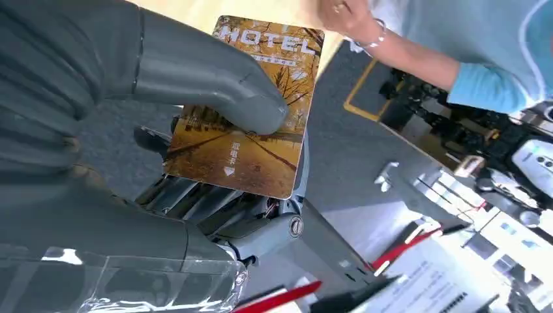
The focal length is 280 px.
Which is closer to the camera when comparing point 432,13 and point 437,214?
point 432,13

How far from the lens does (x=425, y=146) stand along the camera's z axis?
2.31 metres

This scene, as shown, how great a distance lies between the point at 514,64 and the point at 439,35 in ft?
0.59

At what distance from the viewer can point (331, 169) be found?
2.56 metres

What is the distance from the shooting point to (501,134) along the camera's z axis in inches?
65.77

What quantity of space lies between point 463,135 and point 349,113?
768 mm

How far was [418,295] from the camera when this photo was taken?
261.95 inches

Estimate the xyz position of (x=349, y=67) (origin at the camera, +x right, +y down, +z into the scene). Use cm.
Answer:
(46.9, -59.3, 182.7)

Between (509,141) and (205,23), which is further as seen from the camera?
(509,141)

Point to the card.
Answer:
(261, 160)

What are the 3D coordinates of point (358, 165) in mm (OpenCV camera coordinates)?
(833, 66, 2862)

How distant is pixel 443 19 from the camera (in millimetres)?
682

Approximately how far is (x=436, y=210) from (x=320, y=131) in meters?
1.81

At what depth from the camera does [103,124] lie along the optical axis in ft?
3.72

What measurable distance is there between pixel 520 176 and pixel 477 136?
0.31 metres

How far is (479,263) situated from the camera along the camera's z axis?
6.10 metres

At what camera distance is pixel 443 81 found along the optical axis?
655 millimetres

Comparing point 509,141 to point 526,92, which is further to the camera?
point 509,141
